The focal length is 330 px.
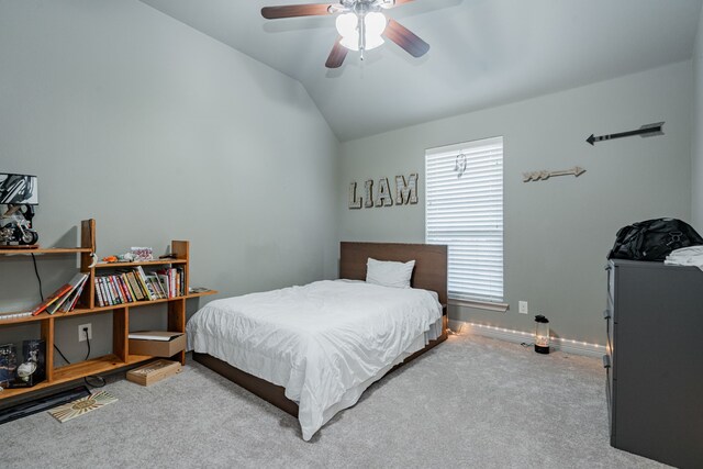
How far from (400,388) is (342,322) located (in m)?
0.69

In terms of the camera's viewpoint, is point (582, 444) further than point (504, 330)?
No

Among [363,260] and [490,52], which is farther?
[363,260]

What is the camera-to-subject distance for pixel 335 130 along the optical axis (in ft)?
15.2

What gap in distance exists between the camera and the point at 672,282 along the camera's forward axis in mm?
1587

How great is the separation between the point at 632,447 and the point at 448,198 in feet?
8.67

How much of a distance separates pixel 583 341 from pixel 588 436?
1451 millimetres

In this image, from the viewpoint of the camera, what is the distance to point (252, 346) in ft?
7.27

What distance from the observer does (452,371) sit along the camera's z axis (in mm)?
2664

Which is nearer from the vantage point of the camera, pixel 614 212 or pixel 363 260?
pixel 614 212

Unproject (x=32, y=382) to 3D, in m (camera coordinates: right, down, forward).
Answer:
(-2.02, 0.94, 2.08)

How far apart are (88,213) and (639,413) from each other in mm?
3704

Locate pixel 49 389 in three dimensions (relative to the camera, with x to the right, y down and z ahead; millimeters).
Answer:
(-2127, 1093, 2314)

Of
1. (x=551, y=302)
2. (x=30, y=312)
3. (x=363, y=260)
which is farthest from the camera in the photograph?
(x=363, y=260)

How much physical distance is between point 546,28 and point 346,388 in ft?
10.3

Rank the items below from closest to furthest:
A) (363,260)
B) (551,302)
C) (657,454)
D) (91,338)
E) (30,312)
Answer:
(657,454), (30,312), (91,338), (551,302), (363,260)

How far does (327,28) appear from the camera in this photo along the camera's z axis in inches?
124

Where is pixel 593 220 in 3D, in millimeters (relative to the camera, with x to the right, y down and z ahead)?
(2175, -128, 2945)

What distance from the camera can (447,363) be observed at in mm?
2842

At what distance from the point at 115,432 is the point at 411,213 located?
11.0 ft

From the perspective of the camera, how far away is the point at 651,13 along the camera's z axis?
2361mm

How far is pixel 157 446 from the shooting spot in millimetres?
1736

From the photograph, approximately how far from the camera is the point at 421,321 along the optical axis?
2.86 m
